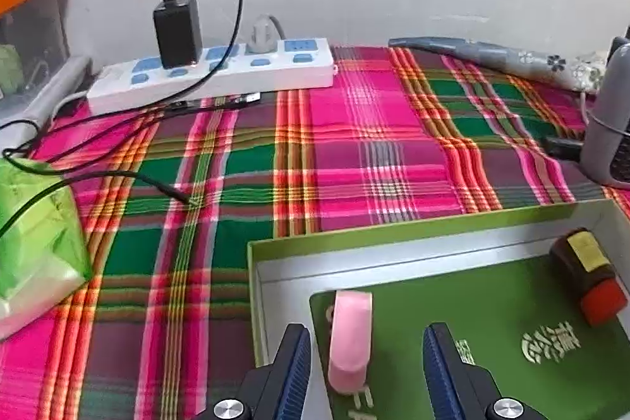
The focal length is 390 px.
Operator: Before I do anything, I need to know how wide the pink block is. (in cm) Leave out the unit.
Robot: 1.8
Operator: Estimate the actual length of the pink block. (in cm) Leave out the unit.
Robot: 5.0
Operator: Tell me which of the black charger and the pink block is more distant from the lens.
Robot: black charger
Operator: The black charger @ (177, 32) from the brown bottle @ (585, 272), distance? (in cm) Leave out the unit.
Robot: 38.1
